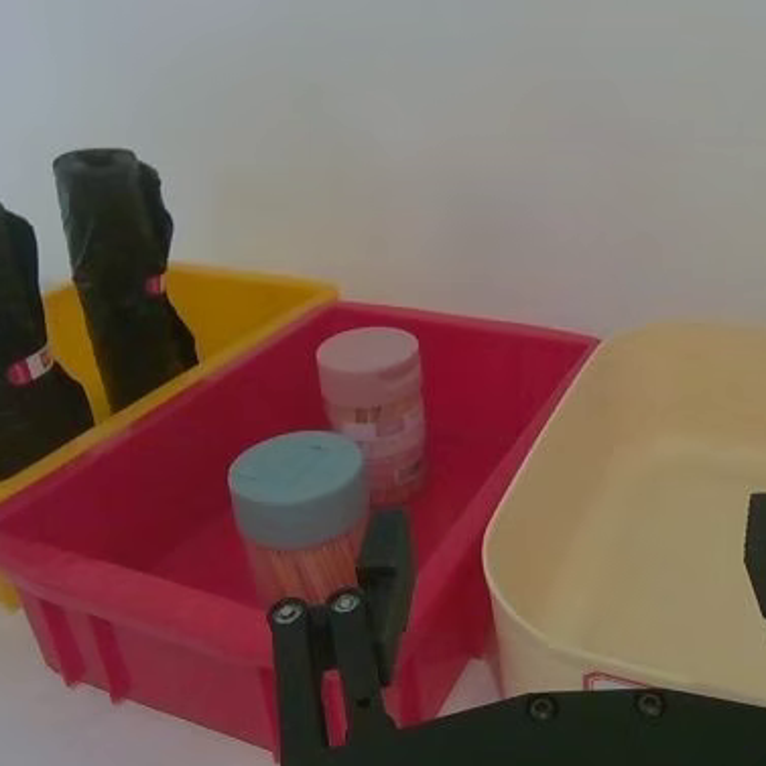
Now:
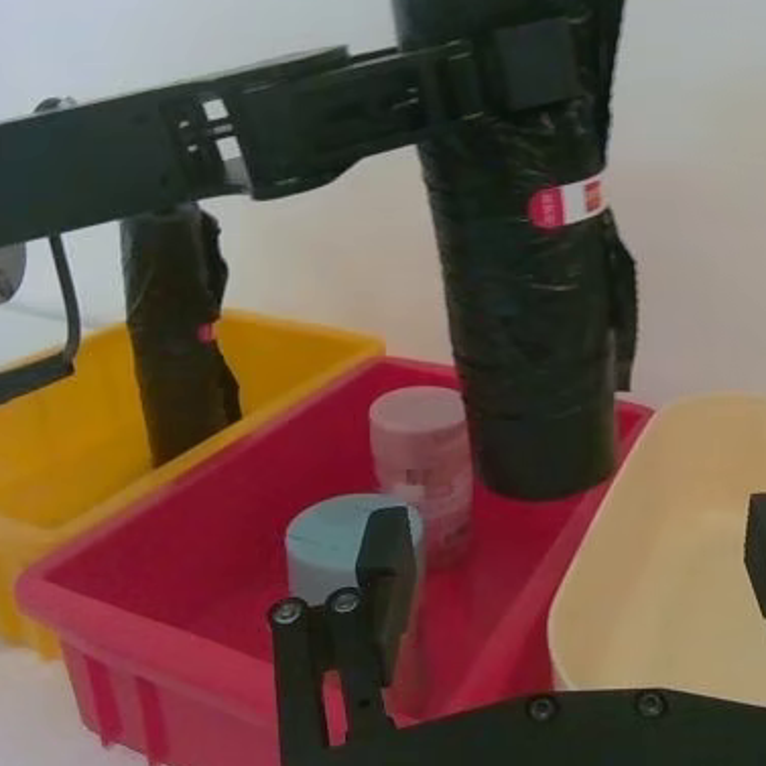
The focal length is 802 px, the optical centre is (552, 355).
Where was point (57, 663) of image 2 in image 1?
[19, 610]
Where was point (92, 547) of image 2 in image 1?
[43, 496]
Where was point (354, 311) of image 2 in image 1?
[306, 259]
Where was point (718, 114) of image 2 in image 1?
[655, 45]
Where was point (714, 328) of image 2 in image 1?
[660, 261]
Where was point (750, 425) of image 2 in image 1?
[694, 354]
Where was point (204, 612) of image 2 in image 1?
[164, 556]
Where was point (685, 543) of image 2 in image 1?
[634, 471]
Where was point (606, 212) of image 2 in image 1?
moved
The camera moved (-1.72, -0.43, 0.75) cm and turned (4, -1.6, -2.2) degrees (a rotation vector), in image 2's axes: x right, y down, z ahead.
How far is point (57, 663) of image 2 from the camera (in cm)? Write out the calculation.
Match in image 1: (19, 610)
Lens distortion: small
Corrected for the turn = (19, 610) rotated by (-4, 1.6, 2.2) degrees = (28, 647)
Shift in x = 28 - 57 = -29 px
Pixels from centre = 28 - 552 = -524 px
Depth = (focal length * move right - pixels from centre * move ahead) / shift = (802 * (-1.72) - (-524) * 0.75) / (-29) = (-1379.44 - (-393)) / (-29) = -986.44 / (-29) = 34.0 cm
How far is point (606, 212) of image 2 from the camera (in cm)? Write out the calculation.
Match in image 1: it moved, so can't triangulate
Depth by eye: about 21.4 cm
